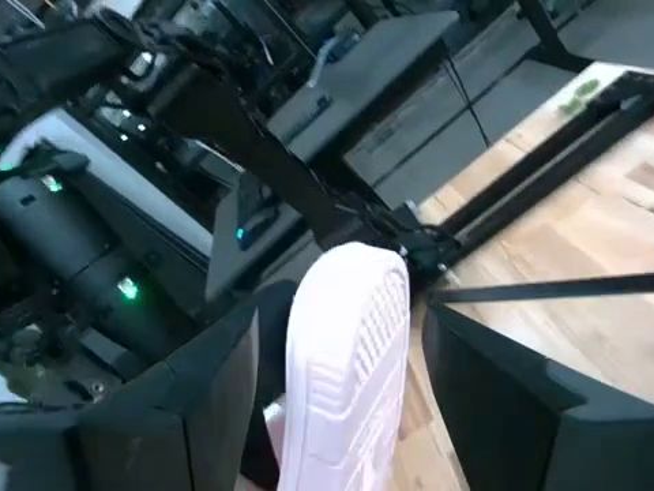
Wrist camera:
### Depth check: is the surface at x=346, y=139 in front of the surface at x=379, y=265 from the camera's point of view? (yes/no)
no

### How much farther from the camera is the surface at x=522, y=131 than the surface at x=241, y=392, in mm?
596 mm

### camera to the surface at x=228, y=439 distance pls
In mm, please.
77 mm

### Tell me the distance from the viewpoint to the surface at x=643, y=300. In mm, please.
393 mm

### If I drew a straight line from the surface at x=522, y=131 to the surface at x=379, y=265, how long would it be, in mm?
598 mm

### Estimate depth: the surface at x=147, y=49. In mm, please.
370 mm

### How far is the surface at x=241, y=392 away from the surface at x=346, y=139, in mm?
851 mm

